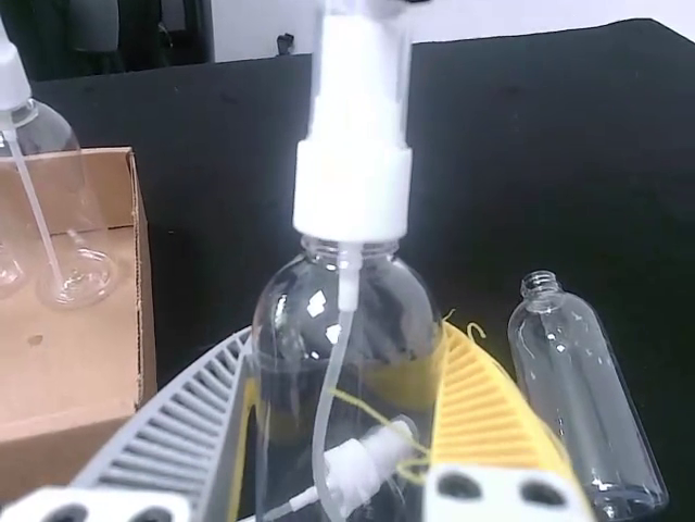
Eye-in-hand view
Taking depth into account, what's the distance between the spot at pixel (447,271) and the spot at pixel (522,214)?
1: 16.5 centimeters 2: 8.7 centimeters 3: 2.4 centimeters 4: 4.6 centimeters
2: 8.7 centimeters
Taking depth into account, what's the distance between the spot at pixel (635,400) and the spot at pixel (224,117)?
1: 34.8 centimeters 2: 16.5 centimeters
1: 34.8 centimeters
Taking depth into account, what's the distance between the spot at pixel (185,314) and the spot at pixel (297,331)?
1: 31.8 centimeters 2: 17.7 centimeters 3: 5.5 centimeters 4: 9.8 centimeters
2: 17.7 centimeters
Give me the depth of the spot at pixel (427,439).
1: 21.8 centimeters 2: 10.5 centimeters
2: 10.5 centimeters
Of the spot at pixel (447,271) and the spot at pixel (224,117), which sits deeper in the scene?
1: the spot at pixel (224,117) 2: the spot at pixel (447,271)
1: the spot at pixel (224,117)
